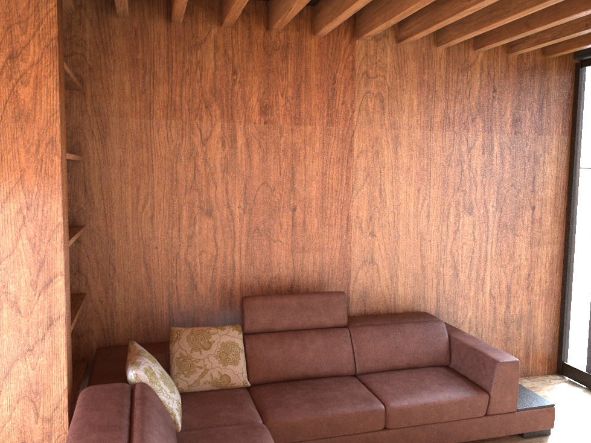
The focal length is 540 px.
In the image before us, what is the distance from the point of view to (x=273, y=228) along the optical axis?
10.7 feet

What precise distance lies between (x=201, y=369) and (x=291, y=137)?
143 cm

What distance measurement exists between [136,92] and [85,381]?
1.65 metres

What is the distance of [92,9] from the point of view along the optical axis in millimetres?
2892

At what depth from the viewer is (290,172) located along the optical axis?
3.27 m

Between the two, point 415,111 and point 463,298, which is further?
point 463,298

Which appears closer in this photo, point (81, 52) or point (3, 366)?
point (3, 366)

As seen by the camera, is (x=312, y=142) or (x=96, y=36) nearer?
(x=96, y=36)

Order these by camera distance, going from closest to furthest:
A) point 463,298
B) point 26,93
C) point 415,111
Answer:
point 26,93 < point 415,111 < point 463,298

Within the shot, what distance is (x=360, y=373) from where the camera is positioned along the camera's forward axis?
122 inches

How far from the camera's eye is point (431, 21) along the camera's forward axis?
9.77ft

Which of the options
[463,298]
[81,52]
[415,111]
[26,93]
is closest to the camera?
[26,93]

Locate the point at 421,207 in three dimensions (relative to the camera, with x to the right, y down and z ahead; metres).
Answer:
(0.84, -0.09, 3.53)

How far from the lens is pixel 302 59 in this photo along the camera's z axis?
3.23 m

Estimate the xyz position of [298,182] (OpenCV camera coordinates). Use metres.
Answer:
(0.02, -0.24, 3.29)

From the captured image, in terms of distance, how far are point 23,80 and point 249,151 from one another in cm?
135

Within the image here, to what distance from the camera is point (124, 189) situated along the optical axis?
3.02m

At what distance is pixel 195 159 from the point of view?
3111 millimetres

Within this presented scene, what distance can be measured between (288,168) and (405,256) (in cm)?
99

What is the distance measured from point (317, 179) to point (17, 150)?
1.72 meters

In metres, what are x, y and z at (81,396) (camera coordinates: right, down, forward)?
(-0.87, 0.71, 2.19)

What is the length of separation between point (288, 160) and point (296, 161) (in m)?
0.05

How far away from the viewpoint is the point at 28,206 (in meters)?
2.13
